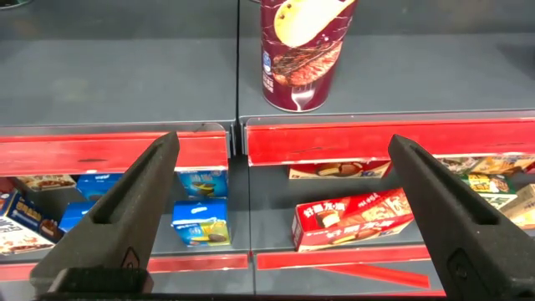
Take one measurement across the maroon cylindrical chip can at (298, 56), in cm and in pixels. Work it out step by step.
Physical size ≈ 6.7 cm
Endpoints: (262, 56), (338, 56)
Size in pixels = 338 - 262 = 76 px
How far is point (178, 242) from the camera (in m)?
0.611
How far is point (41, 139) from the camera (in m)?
0.244
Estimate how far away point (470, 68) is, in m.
0.315
